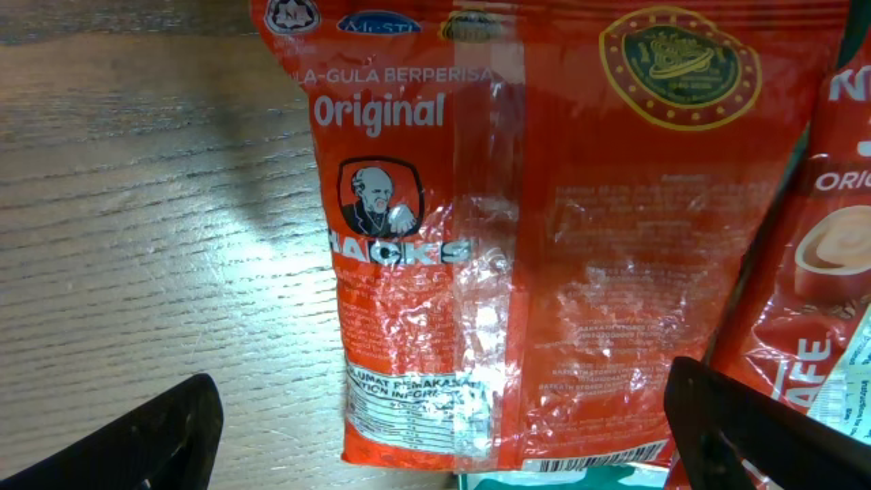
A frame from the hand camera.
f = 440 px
Q: wrist view, how much up or down to line the jaws with the red snack packet at (549, 168)?
Options: up by 5.0 cm | down by 5.0 cm
A: up by 5.0 cm
Q: Would you need to slide right to line up with the red snack packet at (549, 168)?
Options: No | Yes
A: Yes
Q: How far must you still advance to be level with the red snack packet at (549, 168), in centimeters?
A: 0.7 cm
